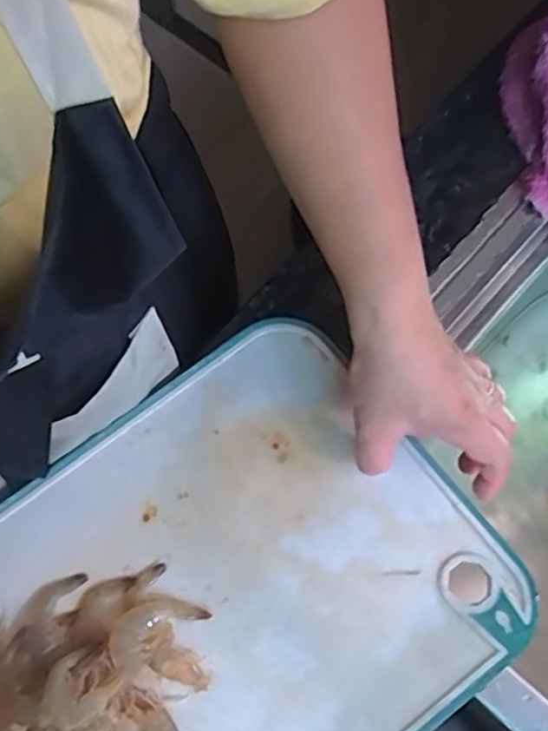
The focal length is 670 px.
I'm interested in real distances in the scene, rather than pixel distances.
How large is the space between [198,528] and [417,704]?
0.173 m

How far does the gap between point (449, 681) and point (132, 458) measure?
247 mm

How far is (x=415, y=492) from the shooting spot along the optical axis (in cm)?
43.5

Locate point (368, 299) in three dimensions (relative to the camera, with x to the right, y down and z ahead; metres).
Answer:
(0.051, -0.035, 0.376)

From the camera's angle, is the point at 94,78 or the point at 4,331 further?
the point at 4,331

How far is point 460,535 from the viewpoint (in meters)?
0.427

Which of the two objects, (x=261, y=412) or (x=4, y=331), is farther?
(x=261, y=412)

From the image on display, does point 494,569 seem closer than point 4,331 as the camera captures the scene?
No

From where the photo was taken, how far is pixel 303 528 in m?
0.431

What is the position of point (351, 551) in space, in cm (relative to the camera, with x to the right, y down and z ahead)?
(5.0, 12.1, 42.5)

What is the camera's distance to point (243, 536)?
16.86 inches

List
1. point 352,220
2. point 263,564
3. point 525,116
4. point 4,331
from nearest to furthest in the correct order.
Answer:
point 4,331, point 352,220, point 263,564, point 525,116

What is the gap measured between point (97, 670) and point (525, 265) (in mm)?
447

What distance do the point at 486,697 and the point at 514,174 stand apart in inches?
14.85

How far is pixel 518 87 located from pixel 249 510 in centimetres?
38.4

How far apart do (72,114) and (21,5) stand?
31mm

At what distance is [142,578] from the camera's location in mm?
414

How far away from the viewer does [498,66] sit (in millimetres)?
580

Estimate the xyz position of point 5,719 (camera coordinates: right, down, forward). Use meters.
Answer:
(-0.161, 0.212, 0.371)

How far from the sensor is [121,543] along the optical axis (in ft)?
1.386

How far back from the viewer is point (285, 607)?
1.357ft

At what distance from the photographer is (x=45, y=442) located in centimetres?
38.3

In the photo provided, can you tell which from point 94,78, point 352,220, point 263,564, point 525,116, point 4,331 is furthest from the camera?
point 525,116
